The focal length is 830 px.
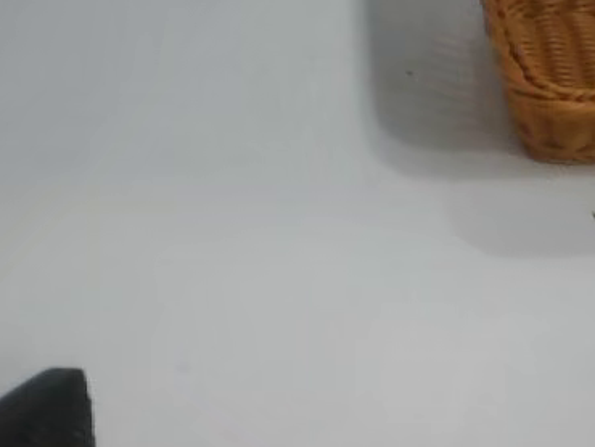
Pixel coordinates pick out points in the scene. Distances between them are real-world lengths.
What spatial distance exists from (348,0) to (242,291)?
217mm

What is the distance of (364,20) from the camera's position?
50.1cm

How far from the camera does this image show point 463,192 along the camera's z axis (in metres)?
0.418

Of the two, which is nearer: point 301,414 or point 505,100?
point 301,414

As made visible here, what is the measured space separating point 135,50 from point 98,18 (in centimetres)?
3.5

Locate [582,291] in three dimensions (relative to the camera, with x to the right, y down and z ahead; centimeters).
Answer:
(13.4, 3.2, 38.0)

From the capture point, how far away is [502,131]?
0.442 m

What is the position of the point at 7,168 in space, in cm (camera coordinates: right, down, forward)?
(-14.3, -2.7, 43.4)

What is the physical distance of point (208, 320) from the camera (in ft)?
1.237

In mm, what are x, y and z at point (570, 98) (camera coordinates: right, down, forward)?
(121, -56, 362)

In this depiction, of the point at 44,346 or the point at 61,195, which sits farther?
the point at 61,195

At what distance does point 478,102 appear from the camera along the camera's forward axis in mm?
455

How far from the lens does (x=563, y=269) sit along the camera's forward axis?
0.388 meters

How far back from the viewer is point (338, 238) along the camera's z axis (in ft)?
1.322

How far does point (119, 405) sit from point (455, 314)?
0.151 metres

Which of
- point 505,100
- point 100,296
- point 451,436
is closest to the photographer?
point 451,436

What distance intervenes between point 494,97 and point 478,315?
0.470 feet

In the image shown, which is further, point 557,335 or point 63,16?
point 63,16

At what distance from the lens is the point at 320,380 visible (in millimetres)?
357

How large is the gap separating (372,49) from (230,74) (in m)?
0.084

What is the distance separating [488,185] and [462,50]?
0.342 ft

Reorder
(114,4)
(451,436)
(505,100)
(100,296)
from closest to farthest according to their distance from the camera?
(451,436)
(100,296)
(505,100)
(114,4)

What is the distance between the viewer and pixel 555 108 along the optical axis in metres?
0.365
